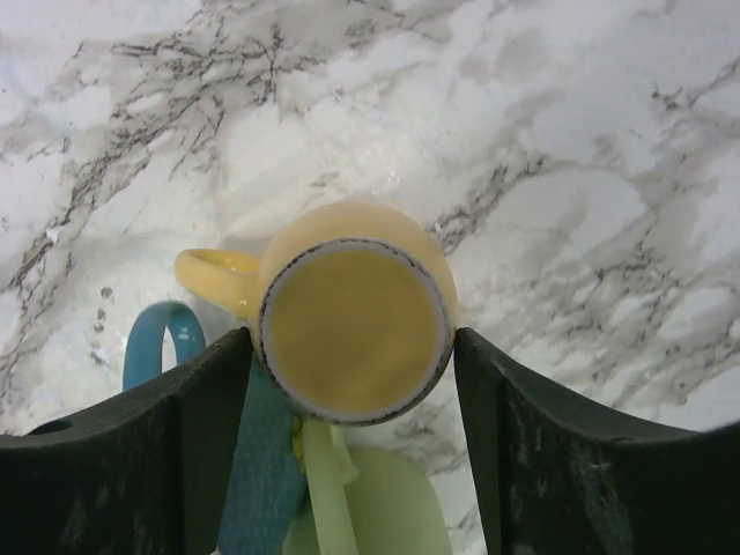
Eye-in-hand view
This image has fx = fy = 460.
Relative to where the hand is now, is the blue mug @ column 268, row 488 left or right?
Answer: Left.
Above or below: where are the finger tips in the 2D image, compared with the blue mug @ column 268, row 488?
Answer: Above.
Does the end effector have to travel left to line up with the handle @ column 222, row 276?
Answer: Yes.
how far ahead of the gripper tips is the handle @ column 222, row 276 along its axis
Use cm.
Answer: 2.3 cm.
